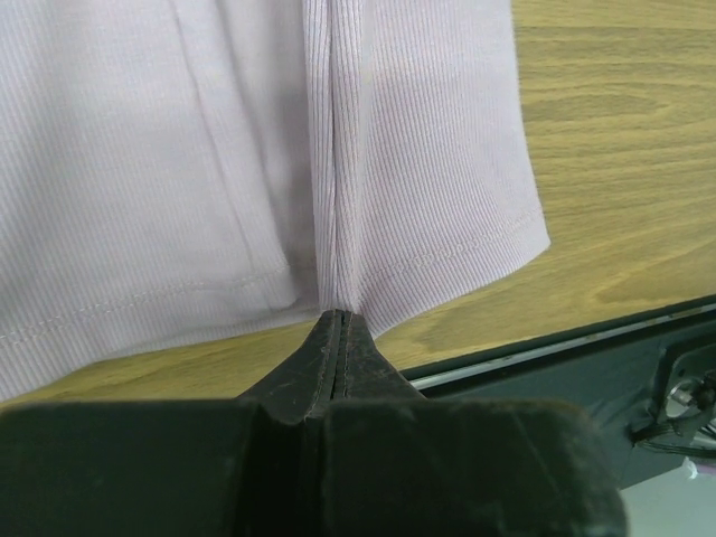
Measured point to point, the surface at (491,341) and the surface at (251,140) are 0.147 m apart.
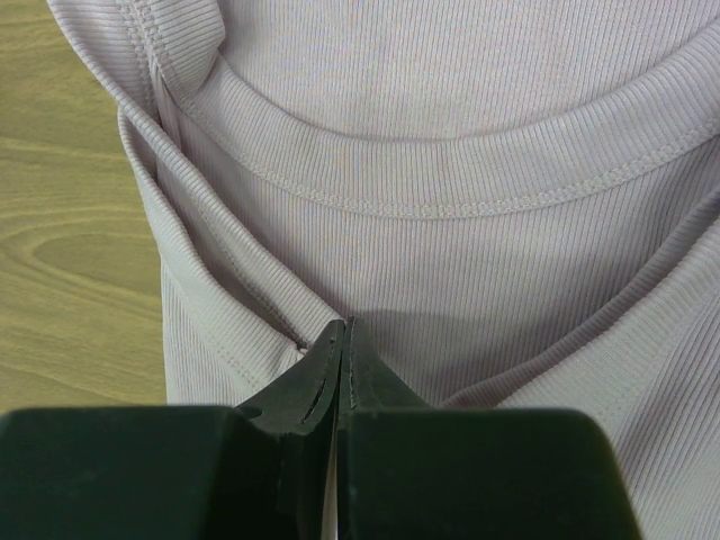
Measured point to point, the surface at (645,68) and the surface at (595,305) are 0.066 m apart.
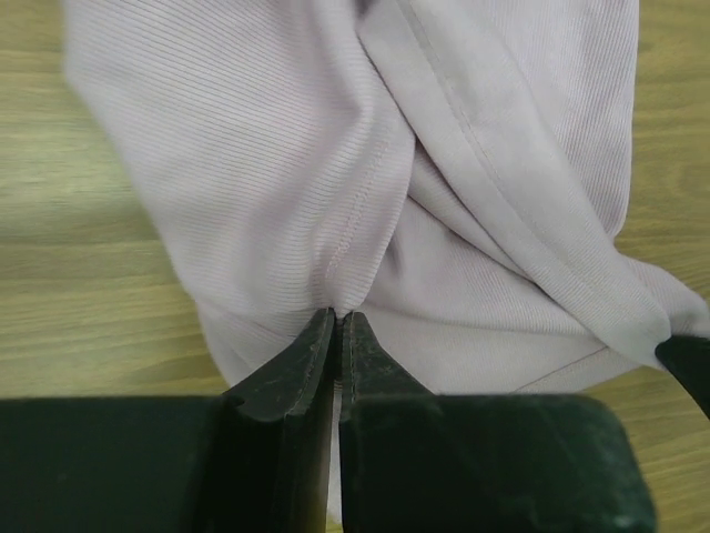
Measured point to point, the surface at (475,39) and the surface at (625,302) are 0.135 m apart.
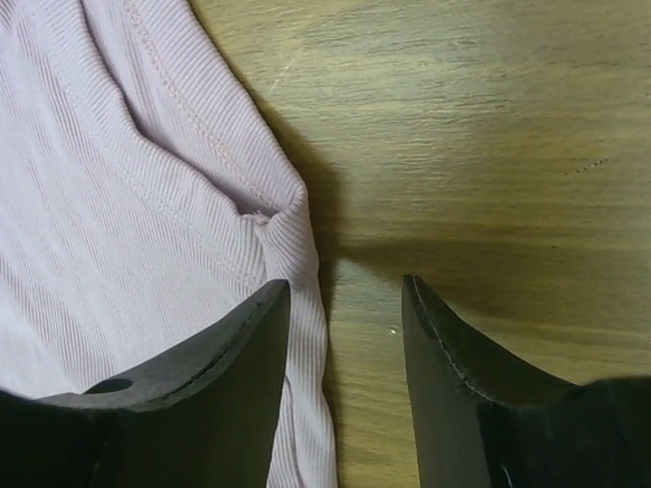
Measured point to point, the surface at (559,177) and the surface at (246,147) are 0.095 m apart.
